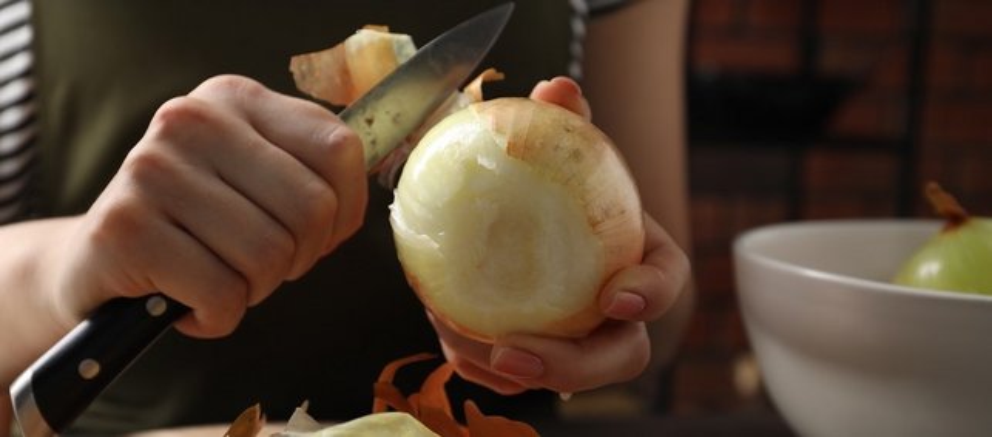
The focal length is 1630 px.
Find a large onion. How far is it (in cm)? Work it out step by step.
Location: (514, 218)
Edge pixels: (391, 215), (641, 221)
Size in pixels = sqrt((641 - 391)^2 + (221 - 215)^2) = 250 px
Real size: about 8.8 cm
Depth = focal length * real size / size in pixels = 1630 * 8.8 / 250 = 57.4 cm
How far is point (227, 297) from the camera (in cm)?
59.6
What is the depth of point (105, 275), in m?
0.593
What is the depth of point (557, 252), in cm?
57.3
